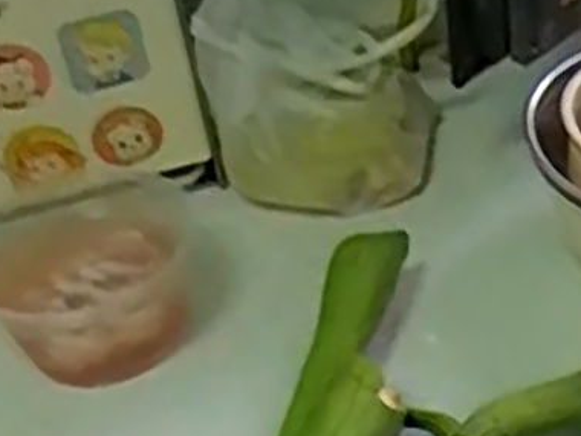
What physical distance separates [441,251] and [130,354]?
0.274m

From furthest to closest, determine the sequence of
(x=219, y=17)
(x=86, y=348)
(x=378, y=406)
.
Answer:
(x=219, y=17) → (x=86, y=348) → (x=378, y=406)

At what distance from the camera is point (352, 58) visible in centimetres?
104.3

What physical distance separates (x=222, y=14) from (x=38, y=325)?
0.293 meters

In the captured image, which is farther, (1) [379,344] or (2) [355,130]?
(2) [355,130]

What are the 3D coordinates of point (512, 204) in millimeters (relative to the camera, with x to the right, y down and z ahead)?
(197, -12, 1033)

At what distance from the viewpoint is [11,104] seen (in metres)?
0.962

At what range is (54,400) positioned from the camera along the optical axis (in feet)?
2.936

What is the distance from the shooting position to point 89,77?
957 mm

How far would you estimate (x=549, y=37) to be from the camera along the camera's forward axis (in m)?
0.869

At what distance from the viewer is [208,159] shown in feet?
3.414

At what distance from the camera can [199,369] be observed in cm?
89.9

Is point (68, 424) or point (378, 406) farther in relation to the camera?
point (68, 424)

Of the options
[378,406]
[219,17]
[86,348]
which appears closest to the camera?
[378,406]

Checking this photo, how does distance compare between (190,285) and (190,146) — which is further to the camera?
(190,146)

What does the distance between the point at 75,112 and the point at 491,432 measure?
450mm

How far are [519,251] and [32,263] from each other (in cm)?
42.4

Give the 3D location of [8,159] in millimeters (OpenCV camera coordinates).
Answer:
(-226, -47, 974)

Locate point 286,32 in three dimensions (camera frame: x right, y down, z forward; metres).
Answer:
(-0.003, -0.158, 1.018)

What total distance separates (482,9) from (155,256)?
1.035 feet

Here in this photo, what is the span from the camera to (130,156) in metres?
1.004

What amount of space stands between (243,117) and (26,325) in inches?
9.82

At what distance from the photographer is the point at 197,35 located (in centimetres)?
94.7
